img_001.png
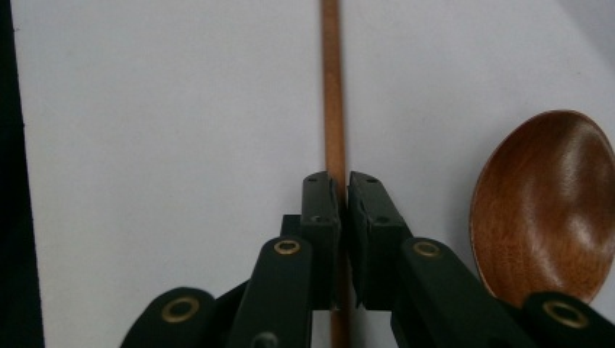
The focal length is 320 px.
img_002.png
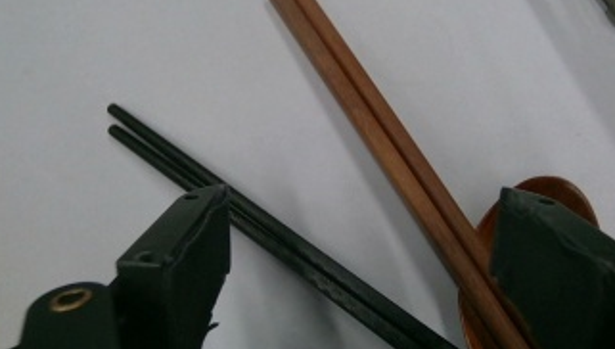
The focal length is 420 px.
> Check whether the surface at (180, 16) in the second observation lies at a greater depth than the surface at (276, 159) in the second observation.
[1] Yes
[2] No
1
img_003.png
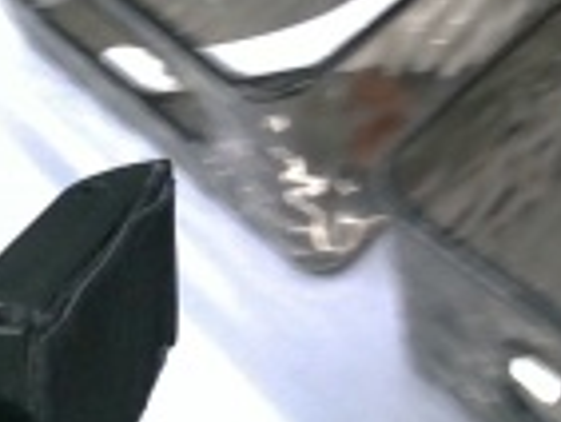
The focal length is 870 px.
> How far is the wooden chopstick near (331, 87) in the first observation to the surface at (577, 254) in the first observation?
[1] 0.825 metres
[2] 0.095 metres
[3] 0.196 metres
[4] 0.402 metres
2
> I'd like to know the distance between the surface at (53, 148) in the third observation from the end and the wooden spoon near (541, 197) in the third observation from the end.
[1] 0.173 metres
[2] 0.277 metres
1
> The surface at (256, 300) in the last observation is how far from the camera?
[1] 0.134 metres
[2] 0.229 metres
2
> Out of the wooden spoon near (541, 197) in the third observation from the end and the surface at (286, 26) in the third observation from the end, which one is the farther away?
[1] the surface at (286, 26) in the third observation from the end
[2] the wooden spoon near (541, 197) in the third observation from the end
1
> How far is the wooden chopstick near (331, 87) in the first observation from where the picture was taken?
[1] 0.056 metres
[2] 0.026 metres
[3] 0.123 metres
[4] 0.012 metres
3
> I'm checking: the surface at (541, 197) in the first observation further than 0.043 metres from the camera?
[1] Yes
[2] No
1
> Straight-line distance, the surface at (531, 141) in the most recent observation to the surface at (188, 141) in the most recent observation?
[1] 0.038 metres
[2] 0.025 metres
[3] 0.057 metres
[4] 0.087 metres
4
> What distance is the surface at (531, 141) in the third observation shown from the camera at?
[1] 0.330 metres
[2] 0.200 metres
2
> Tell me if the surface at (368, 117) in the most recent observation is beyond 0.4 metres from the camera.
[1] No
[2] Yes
1
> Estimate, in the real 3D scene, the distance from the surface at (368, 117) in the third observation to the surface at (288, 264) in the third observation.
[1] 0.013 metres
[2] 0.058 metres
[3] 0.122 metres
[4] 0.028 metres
2
